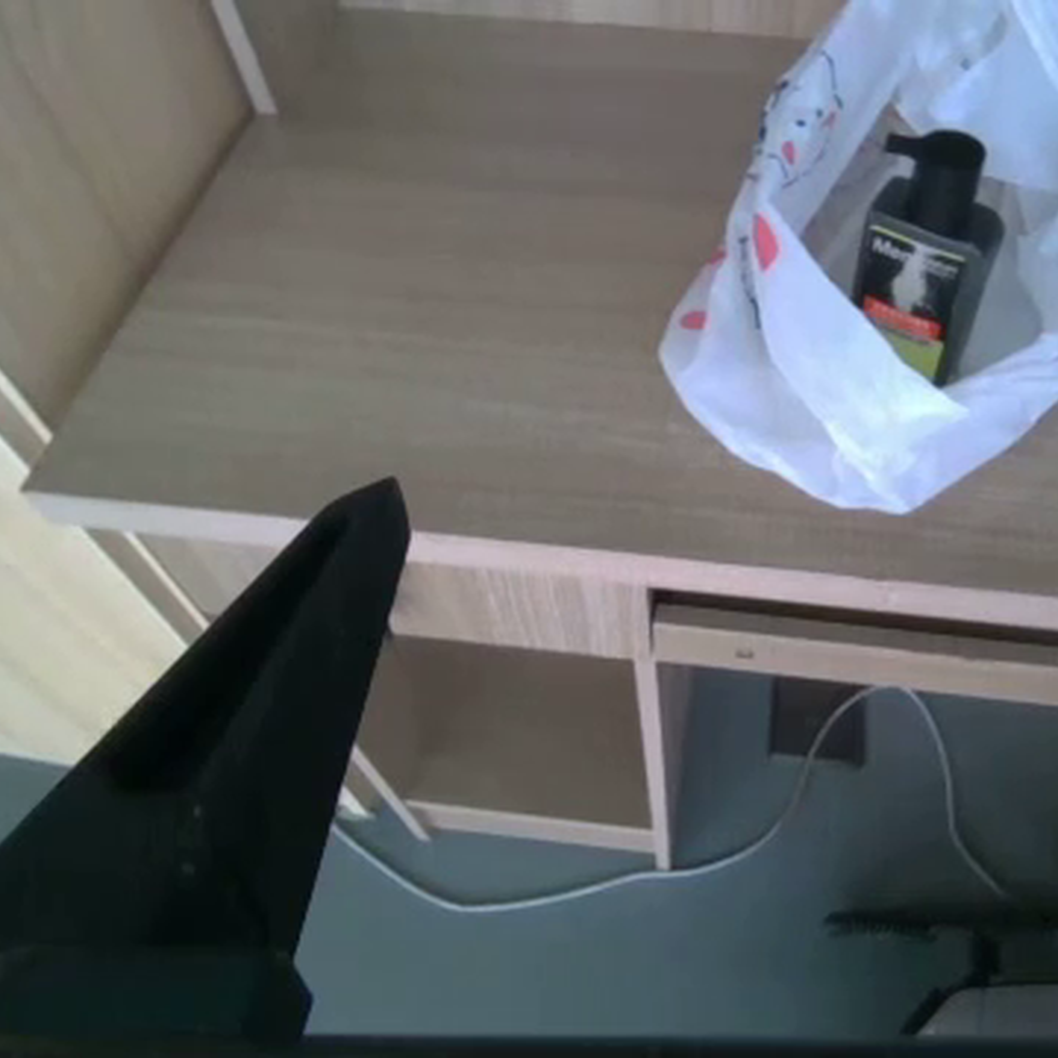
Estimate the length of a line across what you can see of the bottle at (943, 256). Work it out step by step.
Physical size ≈ 5.7 cm
Edge pixels: (866, 238), (986, 267)
Apparent size = √((986 − 866)² + (267 − 238)²) = 123 px
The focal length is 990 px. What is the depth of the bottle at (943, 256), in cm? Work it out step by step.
Depth = focal length × physical size / apparent size = 990 × 5.7 / 123 = 45.9 cm
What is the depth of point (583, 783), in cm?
98.7
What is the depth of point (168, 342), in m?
0.534
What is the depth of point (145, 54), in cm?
55.5
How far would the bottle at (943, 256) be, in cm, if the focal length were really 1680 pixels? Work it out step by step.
Depth = focal length × physical size / apparent size = 1680 × 5.7 / 123 = 77.9 cm
